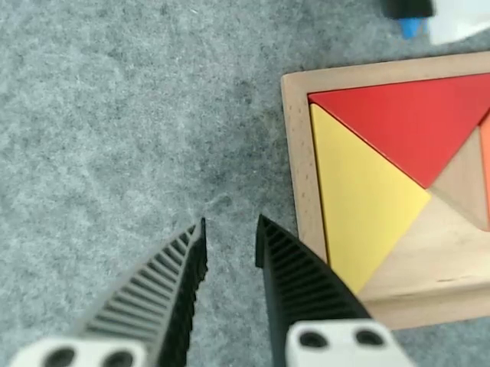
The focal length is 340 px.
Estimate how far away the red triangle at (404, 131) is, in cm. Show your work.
Real size ≈ 4.3 cm
Edges: (399, 82), (409, 177)
Size in pixels = √((409 - 399)² + (177 - 82)²) = 96 px
Distance = focal length · real size / size in pixels = 340 · 4.3 / 96 = 15.2 cm
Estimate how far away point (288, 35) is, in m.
0.16
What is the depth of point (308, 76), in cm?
15.6
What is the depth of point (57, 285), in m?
0.16
